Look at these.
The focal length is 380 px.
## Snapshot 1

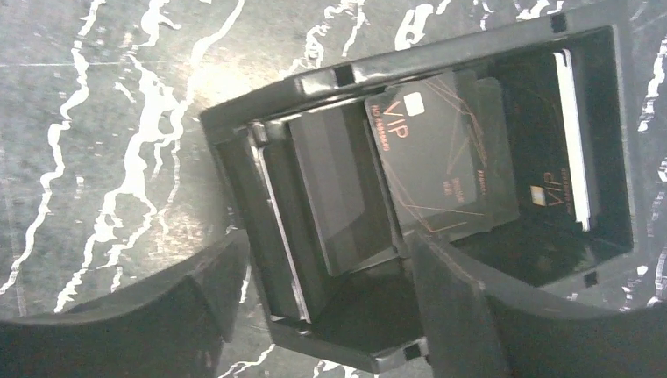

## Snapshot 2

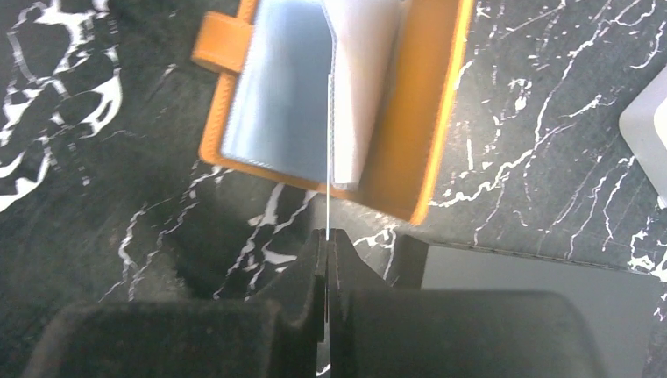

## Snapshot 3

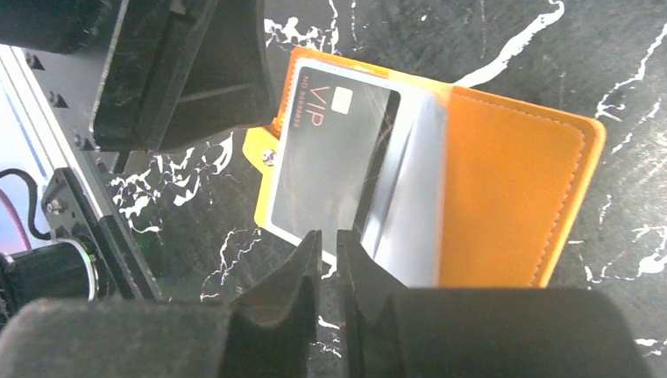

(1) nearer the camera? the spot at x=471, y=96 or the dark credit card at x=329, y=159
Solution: the spot at x=471, y=96
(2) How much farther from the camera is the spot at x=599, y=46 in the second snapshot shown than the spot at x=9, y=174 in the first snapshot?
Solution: 0.051 m
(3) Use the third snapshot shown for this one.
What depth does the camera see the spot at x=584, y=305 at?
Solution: about 0.033 m
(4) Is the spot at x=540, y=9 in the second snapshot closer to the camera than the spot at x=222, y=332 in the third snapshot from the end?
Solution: nope
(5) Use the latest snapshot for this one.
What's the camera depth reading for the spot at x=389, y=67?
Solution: about 0.175 m
